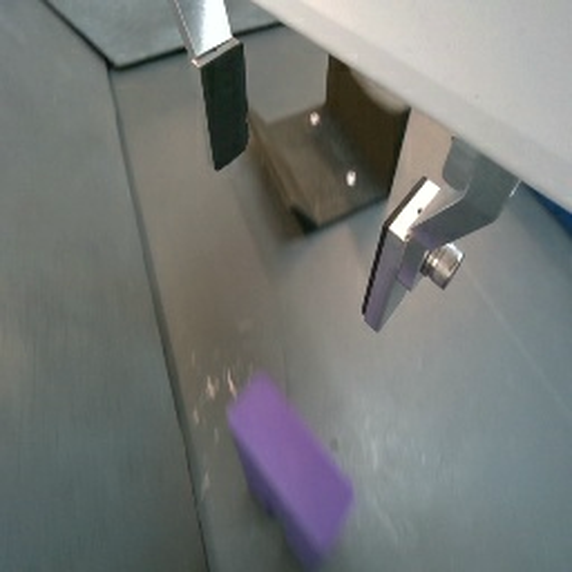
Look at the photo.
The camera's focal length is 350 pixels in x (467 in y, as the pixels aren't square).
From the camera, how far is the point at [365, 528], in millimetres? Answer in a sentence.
I'd estimate 212 millimeters.

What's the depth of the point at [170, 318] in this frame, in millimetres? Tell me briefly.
278 millimeters or so.

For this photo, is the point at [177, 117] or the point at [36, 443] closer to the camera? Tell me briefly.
The point at [36, 443], I think.

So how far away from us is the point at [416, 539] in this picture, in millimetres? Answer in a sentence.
I'd say 208 millimeters.

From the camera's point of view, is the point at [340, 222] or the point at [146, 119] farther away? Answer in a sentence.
The point at [146, 119] sits farther back.

